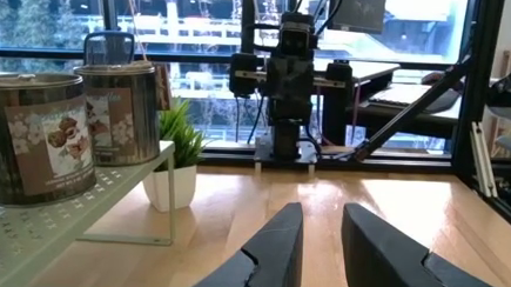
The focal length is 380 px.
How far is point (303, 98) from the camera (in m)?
0.59
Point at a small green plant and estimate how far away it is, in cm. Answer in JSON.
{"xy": [179, 132], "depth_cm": 55.9}
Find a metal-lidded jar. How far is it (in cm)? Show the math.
Position in the image: (121, 85)
Edges: (116, 66), (121, 164)
Size in the image = √((121 - 116)² + (164 - 66)²) = 98 px
Actual size ≈ 9.4 cm
Depth = focal length · actual size / size in the image = 380 · 9.4 / 98 = 36.4 cm
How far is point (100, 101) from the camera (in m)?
0.35
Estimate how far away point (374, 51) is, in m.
3.26
